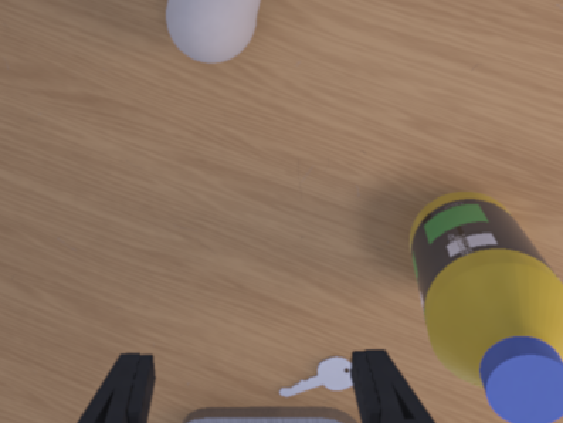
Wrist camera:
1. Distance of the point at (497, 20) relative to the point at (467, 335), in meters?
0.175 meters
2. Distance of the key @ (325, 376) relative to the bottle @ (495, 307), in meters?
0.183 meters
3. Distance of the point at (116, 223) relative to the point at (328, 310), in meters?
0.151 meters
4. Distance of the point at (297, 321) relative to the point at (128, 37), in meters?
0.211 meters
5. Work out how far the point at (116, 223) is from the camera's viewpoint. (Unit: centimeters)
39.2 centimeters
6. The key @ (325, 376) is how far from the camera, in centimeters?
40.4 centimeters
